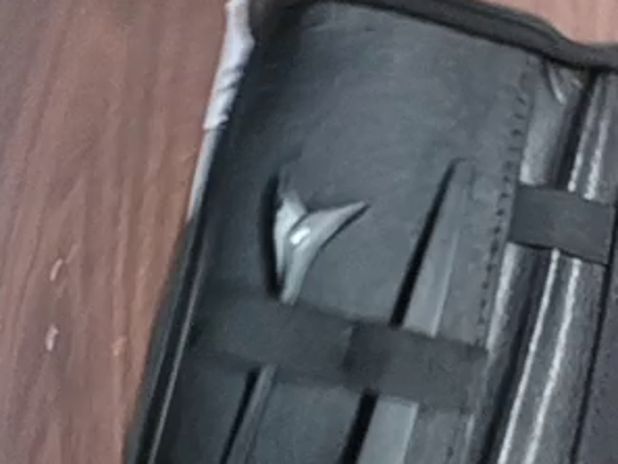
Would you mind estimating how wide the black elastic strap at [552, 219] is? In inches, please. 0.7 inches
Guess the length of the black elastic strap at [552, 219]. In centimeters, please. 2.9 centimeters
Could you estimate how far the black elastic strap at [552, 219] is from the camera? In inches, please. 7.7 inches
